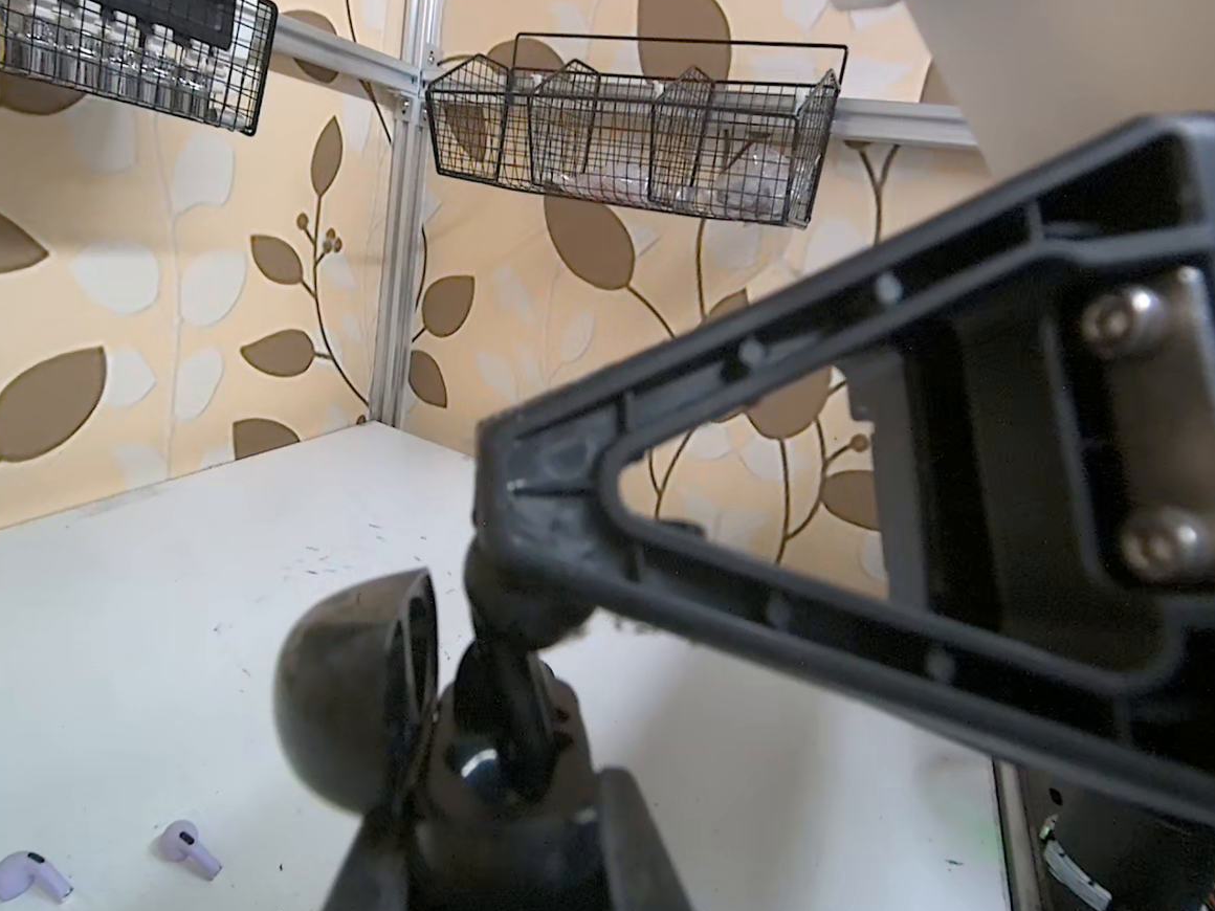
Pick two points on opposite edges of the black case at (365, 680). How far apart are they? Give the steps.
Physical span ~ 1.9 cm
Edge pixels: (283, 642), (423, 707)
Span in the image = sqrt((423 - 283)**2 + (707 - 642)**2) = 154 px
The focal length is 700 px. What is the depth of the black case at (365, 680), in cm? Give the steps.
Distance = focal length * physical span / span in the image = 700 * 1.9 / 154 = 8.6 cm
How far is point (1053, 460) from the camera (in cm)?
7.6
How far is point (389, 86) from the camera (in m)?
0.855
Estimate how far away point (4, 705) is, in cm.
39.5
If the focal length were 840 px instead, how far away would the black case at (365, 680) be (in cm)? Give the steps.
Distance = focal length * physical span / span in the image = 840 * 1.9 / 154 = 10.4 cm
